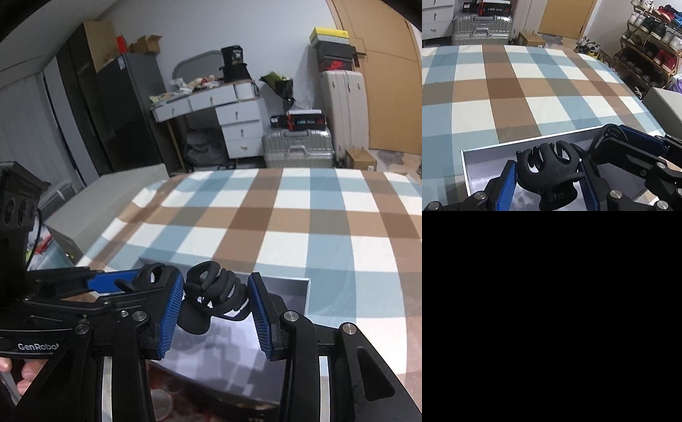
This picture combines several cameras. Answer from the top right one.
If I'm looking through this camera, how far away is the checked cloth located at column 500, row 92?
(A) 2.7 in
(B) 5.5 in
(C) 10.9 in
C
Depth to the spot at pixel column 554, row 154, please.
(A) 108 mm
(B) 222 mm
A
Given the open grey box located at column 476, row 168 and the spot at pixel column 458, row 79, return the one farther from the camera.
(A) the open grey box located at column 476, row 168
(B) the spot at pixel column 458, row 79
B
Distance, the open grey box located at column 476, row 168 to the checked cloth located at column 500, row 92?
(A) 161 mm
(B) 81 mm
A
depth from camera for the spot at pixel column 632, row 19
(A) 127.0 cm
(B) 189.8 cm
A
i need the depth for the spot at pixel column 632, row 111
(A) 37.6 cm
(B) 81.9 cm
A
